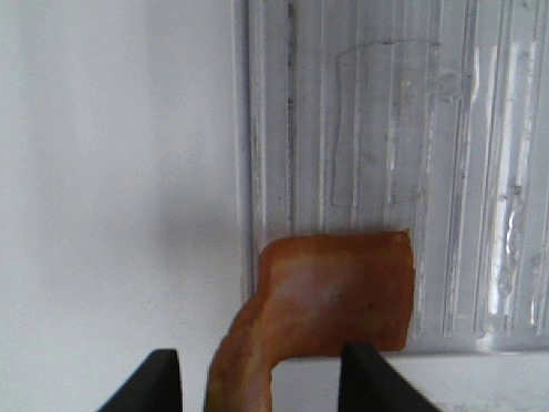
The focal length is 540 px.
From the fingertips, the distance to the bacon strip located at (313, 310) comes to 2.6 inches.
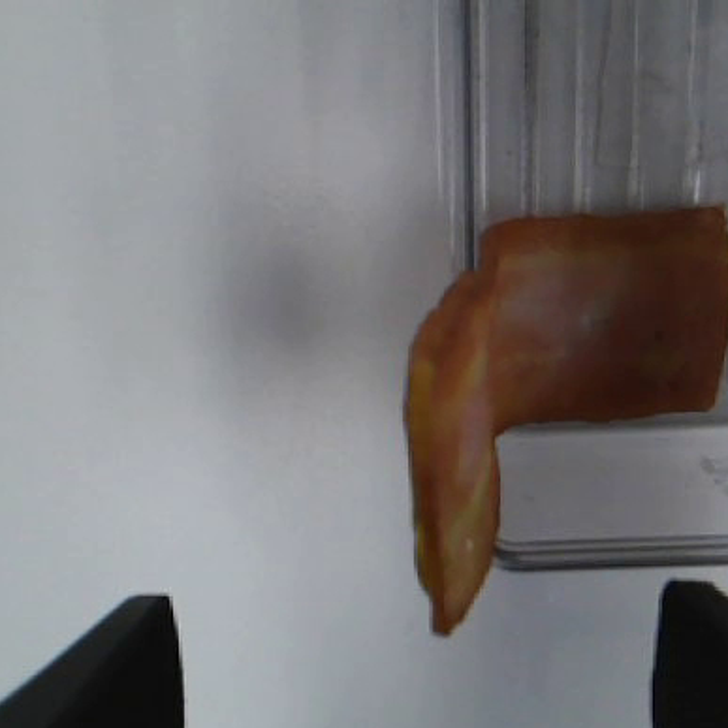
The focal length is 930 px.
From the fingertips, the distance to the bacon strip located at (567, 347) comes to 3.5 inches.
